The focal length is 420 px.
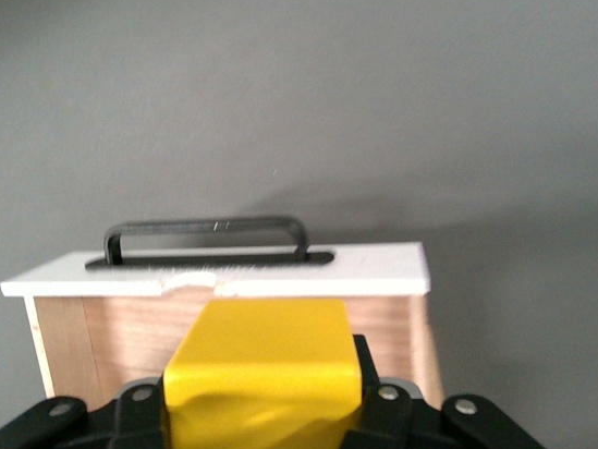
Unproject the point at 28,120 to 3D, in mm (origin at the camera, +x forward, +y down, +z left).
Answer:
(475, -120, 311)

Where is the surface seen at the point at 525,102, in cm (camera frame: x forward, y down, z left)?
(38.4, -11.2, -20.9)

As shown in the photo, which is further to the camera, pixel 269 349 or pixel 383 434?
pixel 269 349

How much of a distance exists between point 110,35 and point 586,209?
508 mm

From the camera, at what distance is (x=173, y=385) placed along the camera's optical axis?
10.6 centimetres

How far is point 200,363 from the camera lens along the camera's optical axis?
10.7 cm

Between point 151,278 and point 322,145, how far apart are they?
215 millimetres

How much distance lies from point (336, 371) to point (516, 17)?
0.388 meters

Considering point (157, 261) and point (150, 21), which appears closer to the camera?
point (157, 261)

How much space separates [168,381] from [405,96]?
14.25 inches

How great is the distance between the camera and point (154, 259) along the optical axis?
0.331 meters

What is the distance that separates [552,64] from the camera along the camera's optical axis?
0.372 m

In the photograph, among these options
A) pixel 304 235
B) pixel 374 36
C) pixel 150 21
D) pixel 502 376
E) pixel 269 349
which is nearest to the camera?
pixel 269 349

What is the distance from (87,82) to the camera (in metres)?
0.450

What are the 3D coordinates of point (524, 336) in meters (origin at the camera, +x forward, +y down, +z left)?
(0.444, 0.117, -0.236)

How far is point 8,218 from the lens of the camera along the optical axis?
0.516m

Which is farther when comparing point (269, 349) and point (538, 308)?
point (538, 308)

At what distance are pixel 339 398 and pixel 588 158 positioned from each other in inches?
15.64

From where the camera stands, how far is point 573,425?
0.461 metres

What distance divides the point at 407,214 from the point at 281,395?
1.145 feet

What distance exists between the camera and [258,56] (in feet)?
1.354

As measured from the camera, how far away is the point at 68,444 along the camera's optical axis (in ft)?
0.343

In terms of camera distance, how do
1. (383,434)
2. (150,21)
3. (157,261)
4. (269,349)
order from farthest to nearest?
(150,21) > (157,261) > (269,349) > (383,434)
